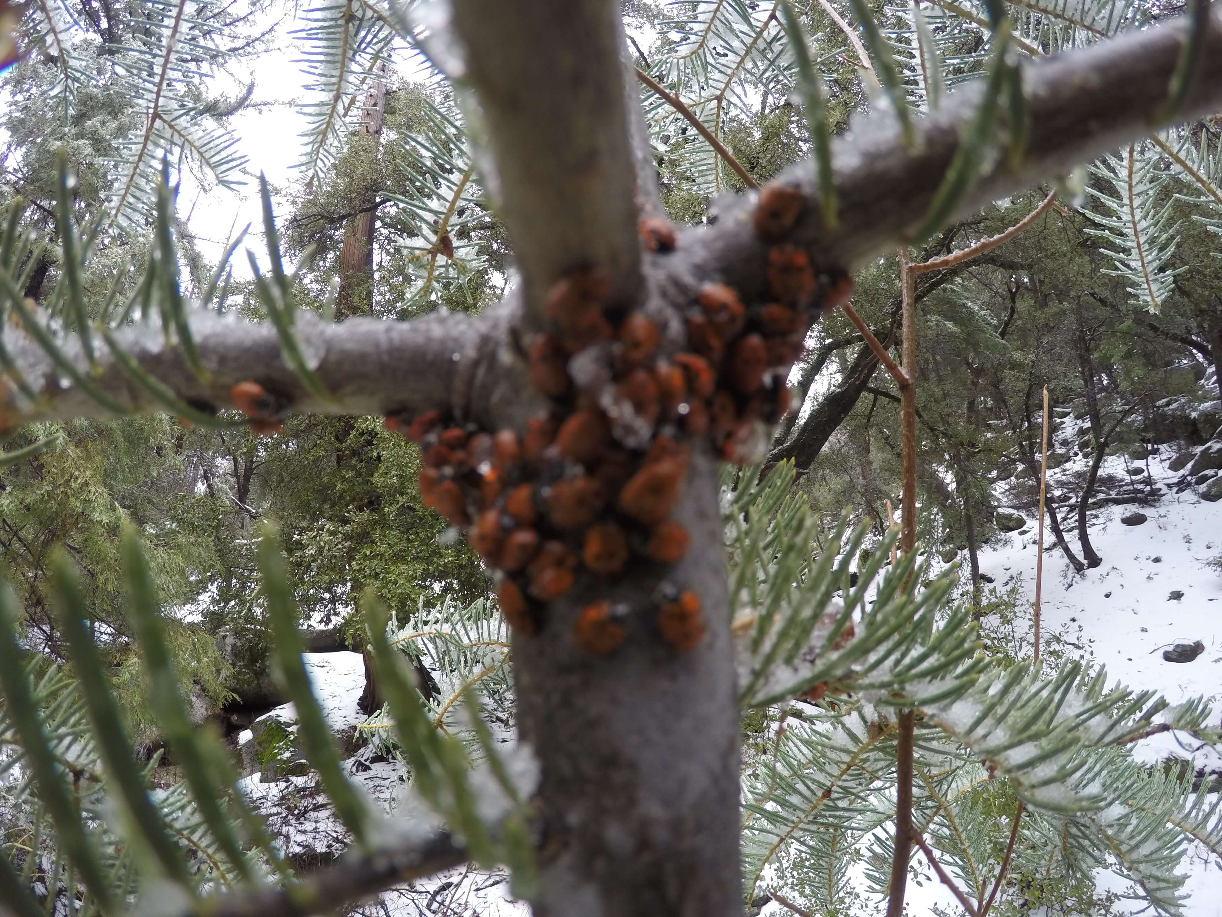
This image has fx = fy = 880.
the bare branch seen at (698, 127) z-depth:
27 centimeters
